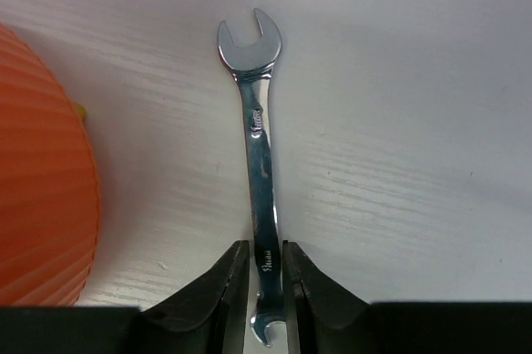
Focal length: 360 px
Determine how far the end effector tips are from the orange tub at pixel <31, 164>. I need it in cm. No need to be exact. about 9 cm
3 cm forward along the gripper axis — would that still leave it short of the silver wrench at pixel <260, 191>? no
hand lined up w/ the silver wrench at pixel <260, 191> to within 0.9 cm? no
